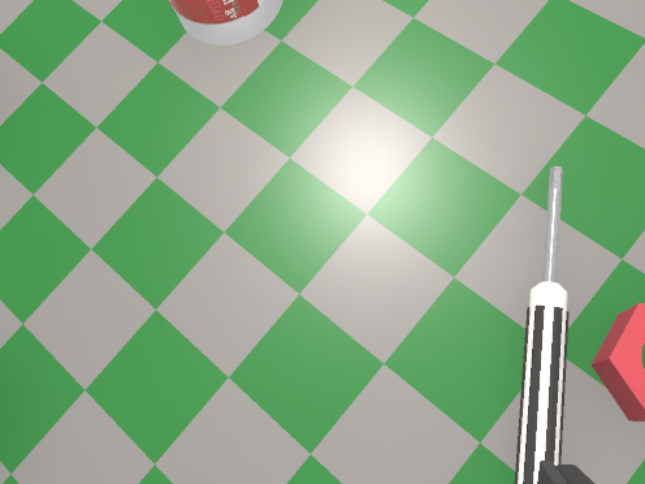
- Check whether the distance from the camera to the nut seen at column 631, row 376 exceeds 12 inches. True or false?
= False
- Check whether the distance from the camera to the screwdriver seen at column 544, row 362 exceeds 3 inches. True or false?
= True
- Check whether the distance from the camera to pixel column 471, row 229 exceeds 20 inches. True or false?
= False
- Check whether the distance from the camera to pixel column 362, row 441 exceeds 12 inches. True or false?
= False
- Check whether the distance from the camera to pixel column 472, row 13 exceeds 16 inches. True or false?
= False
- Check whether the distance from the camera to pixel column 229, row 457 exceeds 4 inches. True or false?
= True
